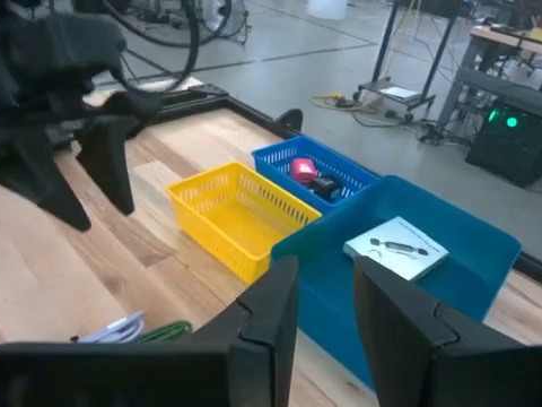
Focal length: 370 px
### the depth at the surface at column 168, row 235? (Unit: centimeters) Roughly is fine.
45

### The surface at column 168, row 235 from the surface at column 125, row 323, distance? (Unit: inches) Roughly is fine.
5

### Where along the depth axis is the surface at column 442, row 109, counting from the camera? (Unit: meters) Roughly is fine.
2.99

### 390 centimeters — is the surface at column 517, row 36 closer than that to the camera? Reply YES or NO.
YES

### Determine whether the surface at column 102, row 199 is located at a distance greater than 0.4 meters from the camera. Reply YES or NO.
YES

